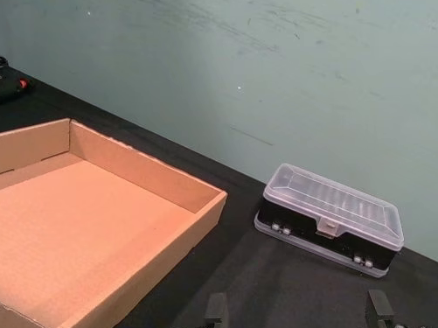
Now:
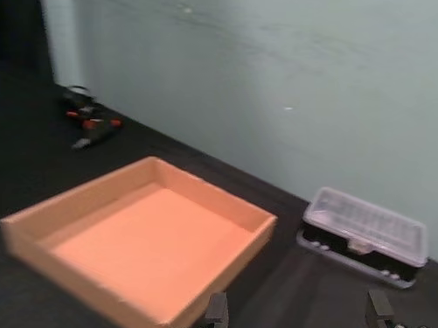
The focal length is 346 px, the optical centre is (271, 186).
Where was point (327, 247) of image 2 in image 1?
[288, 232]
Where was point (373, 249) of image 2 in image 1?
[345, 231]
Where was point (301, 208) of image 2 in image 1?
[254, 189]
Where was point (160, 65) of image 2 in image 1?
[89, 33]
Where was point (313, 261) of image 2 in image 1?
[272, 247]
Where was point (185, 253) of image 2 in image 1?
[106, 237]
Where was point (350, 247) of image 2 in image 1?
[318, 228]
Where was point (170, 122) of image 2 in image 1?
[101, 101]
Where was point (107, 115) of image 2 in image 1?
[10, 73]
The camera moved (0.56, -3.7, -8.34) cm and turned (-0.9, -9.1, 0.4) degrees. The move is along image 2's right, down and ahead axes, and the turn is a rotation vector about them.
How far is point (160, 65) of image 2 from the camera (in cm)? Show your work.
In image 1: (89, 33)
Lens distortion: small
Without the rotation = (89, 33) rotated by (0.9, 9.1, -0.4) degrees = (152, 38)
Disparity in y = 38 - 65 = -27 px
Pixels from centre = 38 - 186 = -148 px
Depth = (focal length * move down - pixels from centre * move ahead) / disparity = (346 * (-3.7) - (-148) * (-8.34)) / (-27) = (-1280.2 - 1234.32) / (-27) = -2514.52 / (-27) = 93.1 cm
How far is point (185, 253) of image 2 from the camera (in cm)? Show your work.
In image 1: (106, 237)
Lens distortion: small
Without the rotation = (106, 237) rotated by (0.9, 9.1, -0.4) degrees = (170, 230)
Disparity in y = 230 - 253 = -23 px
Pixels from centre = 230 - 186 = 44 px
Depth = (focal length * move down - pixels from centre * move ahead) / disparity = (346 * (-3.7) - 44 * (-8.34)) / (-23) = (-1280.2 - (-366.96)) / (-23) = -913.24 / (-23) = 39.7 cm
